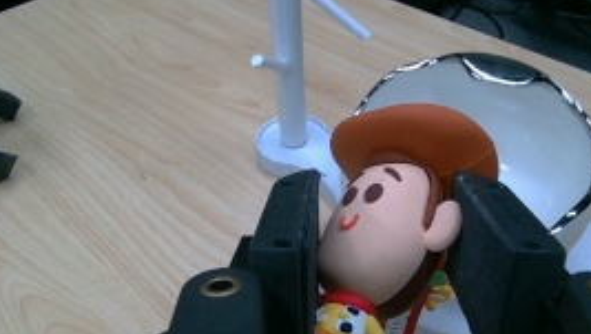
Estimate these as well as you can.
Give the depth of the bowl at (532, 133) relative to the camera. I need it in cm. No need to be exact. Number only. 27
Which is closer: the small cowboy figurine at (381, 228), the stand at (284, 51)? small cowboy figurine
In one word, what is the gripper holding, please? Toy
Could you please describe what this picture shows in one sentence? A black gripper holds a cowboy toy with a brown hat above a light wooden table, with a white stand with pegs and a round white object with a shiny, dark-patterned rim behind it.
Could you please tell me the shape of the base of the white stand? Round, like a disc
